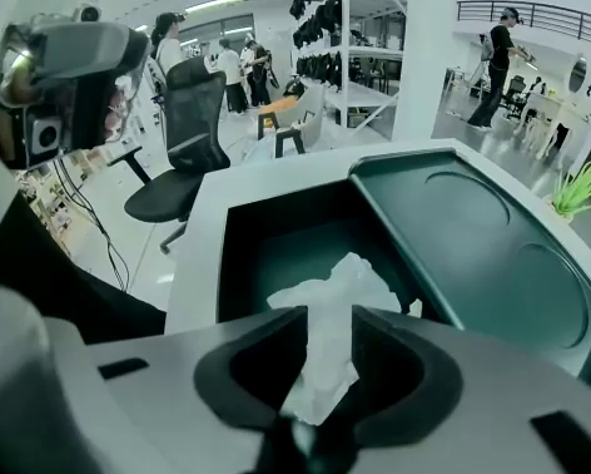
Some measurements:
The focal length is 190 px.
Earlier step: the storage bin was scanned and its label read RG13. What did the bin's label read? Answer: It read RG13.
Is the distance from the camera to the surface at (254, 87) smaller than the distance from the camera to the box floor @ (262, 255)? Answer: No
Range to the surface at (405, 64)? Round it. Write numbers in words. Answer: Thirty-three inches
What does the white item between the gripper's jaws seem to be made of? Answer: It seems to be made of soft tissue paper or thin cloth.
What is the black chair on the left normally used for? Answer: Sitting on at a desk.
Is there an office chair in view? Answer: Yes, a black one.
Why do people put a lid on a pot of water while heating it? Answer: A lid traps heat, so the water boils sooner.
